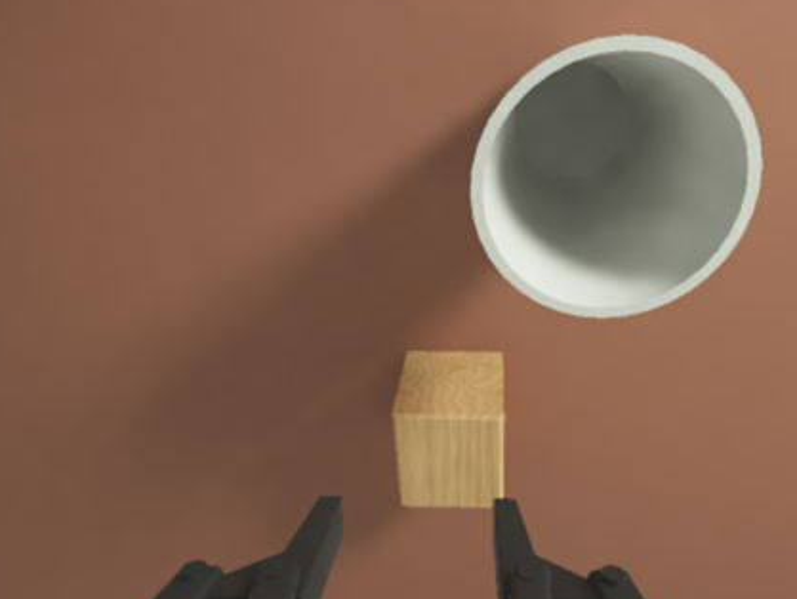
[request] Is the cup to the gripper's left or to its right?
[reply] right
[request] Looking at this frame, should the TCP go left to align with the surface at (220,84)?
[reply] Yep
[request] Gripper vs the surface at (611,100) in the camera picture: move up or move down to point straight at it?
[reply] up
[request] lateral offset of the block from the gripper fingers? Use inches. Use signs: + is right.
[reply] 0.2
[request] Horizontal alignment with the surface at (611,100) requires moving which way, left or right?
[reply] right
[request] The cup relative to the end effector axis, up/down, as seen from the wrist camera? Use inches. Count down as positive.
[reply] -3.2
